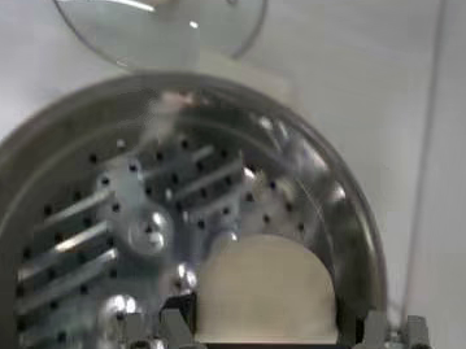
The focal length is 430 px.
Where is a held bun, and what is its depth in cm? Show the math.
Location: (266, 287)
Edges: (198, 288), (333, 289)
Apparent size = √((333 - 198)² + (289 - 288)²) = 135 px
Actual size ≈ 7.1 cm
Depth = focal length × actual size / apparent size = 430 × 7.1 / 135 = 22.6 cm
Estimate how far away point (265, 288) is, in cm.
21.2
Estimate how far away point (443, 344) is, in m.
0.472
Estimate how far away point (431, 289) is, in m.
0.519
